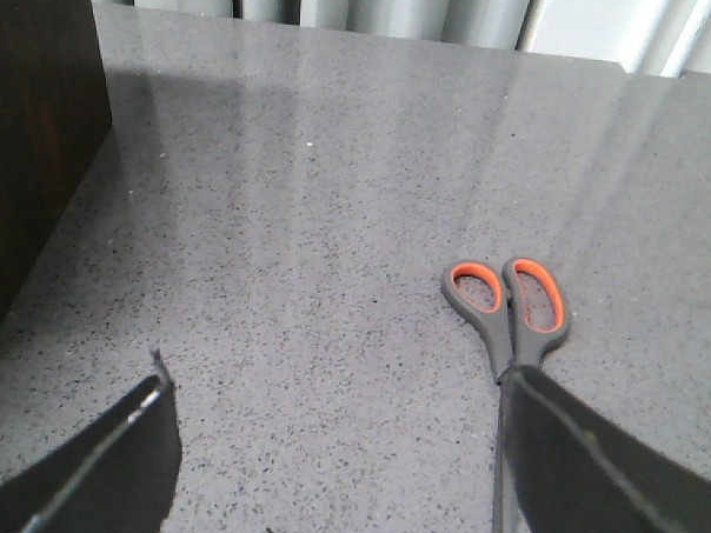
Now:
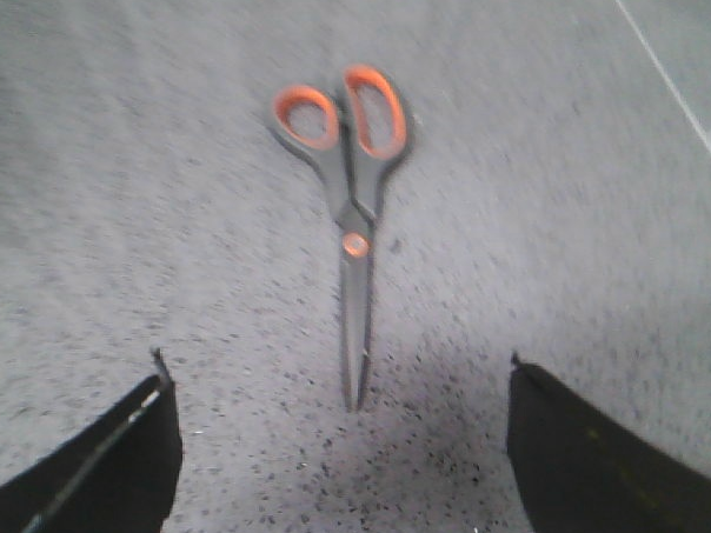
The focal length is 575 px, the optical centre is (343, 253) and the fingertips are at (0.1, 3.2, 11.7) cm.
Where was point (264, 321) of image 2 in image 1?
[423, 451]
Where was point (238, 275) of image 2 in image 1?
[404, 404]
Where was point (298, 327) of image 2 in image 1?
[454, 465]
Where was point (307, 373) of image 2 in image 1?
[459, 511]
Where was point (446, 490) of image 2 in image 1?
out of view
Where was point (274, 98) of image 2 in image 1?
[451, 266]
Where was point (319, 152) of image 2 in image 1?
[486, 316]
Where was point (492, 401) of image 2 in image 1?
out of view
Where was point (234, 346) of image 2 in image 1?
[394, 465]
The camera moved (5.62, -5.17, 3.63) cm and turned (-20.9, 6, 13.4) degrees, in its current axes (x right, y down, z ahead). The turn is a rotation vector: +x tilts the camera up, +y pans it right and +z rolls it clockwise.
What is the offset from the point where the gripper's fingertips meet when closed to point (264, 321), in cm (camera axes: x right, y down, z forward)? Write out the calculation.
In image 1: (423, 451)
Lens distortion: small
With the camera's turn undone = (423, 451) rotated by (20.9, -6, -13.4) degrees = (377, 219)
Parallax in x = 377 - 264 = 113 px
Pixels from centre = 377 - 343 = 34 px
Depth = (focal length · move right - pixels from centre · move ahead) / parallax = (575 · 5.62 - 34 · 3.63) / 113 = (3231.5 - 123.42) / 113 = 3108.08 / 113 = 27.5 cm
Right of the camera = (x - centre x) · depth / focal length = (264 - 343) · 27.5 / 575 = -3.8 cm
Down from the camera = (y - centre y) · depth / focal length = (321 - 253) · 27.5 / 575 = 3.3 cm
Offset = (right, down, depth) - fingertips = (-3.8, 3.3, 27.5) - (0.1, 3.2, 11.7) = (-3.9, 0.1, 15.8) cm
Between the fingers? no
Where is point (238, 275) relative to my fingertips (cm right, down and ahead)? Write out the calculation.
In image 1: (404, 404)
Lens distortion: small
With the camera's turn undone = (404, 404) rotated by (20.9, -6, -13.4) degrees = (351, 181)
Parallax in x = 351 - 238 = 113 px
Pixels from centre = 351 - 343 = 8 px
Depth = (focal length · move right - pixels from centre · move ahead) / parallax = (575 · 5.62 - 8 · 3.63) / 113 = (3231.5 - 29.04) / 113 = 3202.46 / 113 = 28.3 cm
Right of the camera = (x - centre x) · depth / focal length = (238 - 343) · 28.3 / 575 = -5.2 cm
Down from the camera = (y - centre y) · depth / focal length = (275 - 253) · 28.3 / 575 = 1.1 cm
Offset = (right, down, depth) - fingertips = (-5.2, 1.1, 28.3) - (0.1, 3.2, 11.7) = (-5.3, -2.1, 16.6) cm
Between the fingers? no
